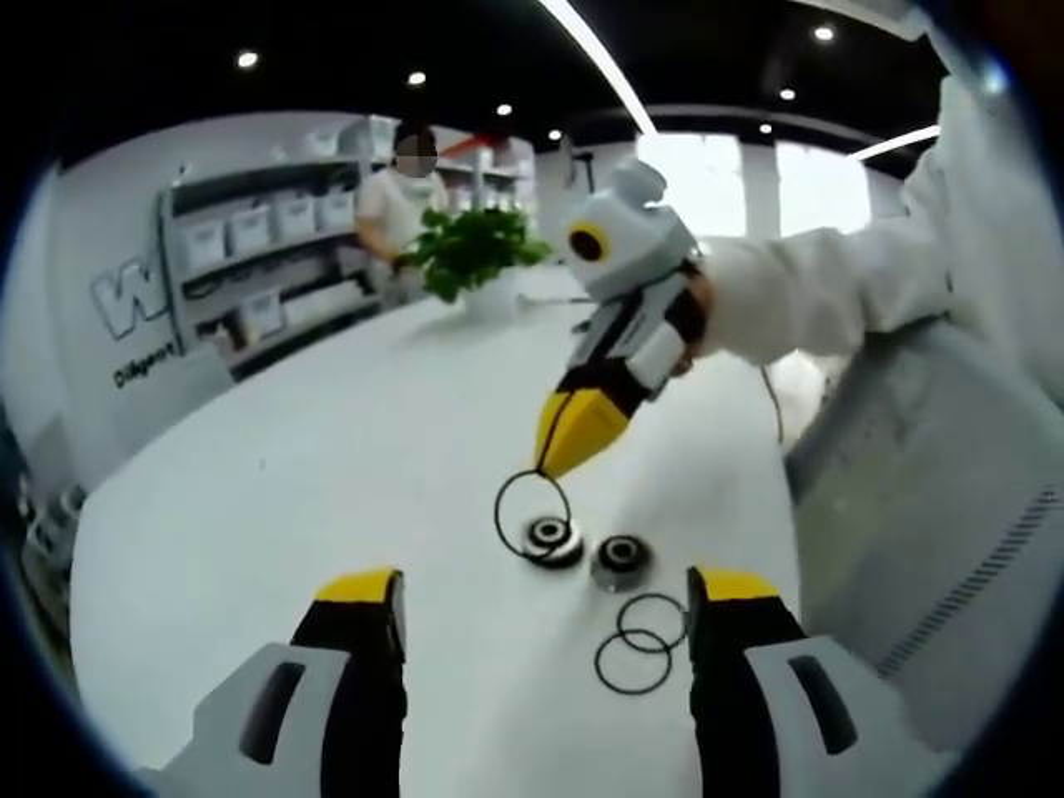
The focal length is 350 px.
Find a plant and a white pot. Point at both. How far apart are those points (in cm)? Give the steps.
Plant: at (463, 250), depth ≈ 73.4 cm
White pot: at (492, 303), depth ≈ 83.4 cm
Offset across the image ≈ 11.9 cm
Depth offset = 83.4 − 73.4 = 10.0 cm
Straight-line distance = √(offset across the image² + depth offset²) = √(11.9² + 10.0²) = 15.5 cm
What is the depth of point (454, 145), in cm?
312.1
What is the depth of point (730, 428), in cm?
35.1
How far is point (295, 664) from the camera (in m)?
0.047
